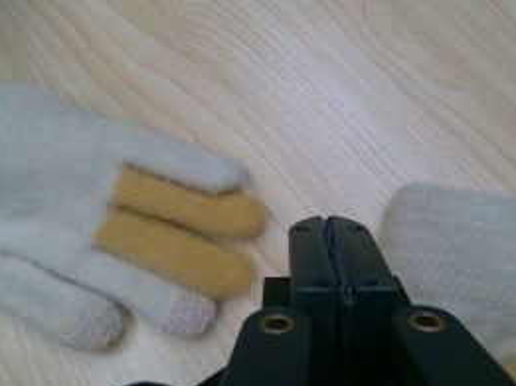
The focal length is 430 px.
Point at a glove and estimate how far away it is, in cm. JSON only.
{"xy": [62, 208], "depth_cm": 18.2}
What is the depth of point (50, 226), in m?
0.182
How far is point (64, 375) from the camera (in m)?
0.169
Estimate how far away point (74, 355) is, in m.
0.172
